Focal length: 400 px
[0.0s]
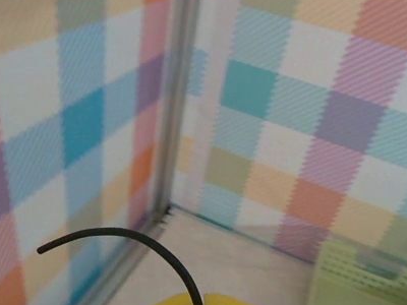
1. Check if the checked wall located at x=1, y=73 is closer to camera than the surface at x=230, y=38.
Yes.
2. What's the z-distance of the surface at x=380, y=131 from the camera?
24.7 inches.
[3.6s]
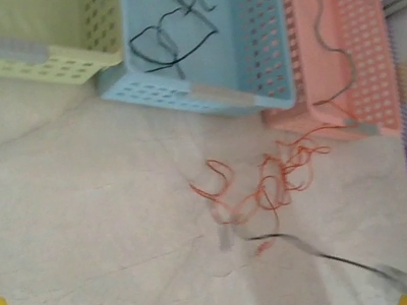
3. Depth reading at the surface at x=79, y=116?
15.1 inches.
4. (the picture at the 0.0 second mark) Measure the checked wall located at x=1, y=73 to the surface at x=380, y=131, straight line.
21.0 inches.
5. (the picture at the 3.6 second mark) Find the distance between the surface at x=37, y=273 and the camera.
12.9 inches.
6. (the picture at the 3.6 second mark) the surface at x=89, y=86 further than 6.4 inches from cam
Yes.
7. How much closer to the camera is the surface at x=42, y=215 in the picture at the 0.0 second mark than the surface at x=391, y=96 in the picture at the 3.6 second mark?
4.1 inches.
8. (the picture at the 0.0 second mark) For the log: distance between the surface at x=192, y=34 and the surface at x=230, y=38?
2.6 inches.
